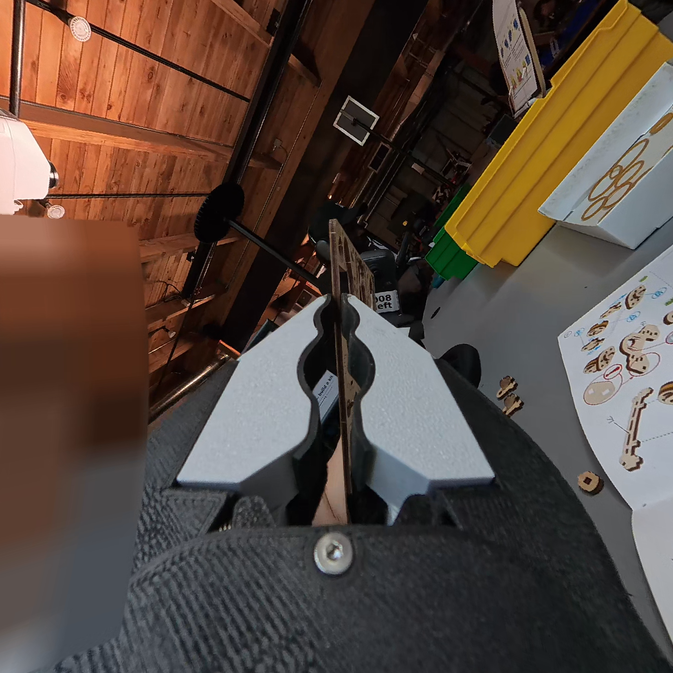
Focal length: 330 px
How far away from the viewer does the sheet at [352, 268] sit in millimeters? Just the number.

177

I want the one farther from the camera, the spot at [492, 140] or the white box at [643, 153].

spot at [492, 140]

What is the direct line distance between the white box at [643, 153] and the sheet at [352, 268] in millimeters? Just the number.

355

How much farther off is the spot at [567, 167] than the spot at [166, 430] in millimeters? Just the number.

313

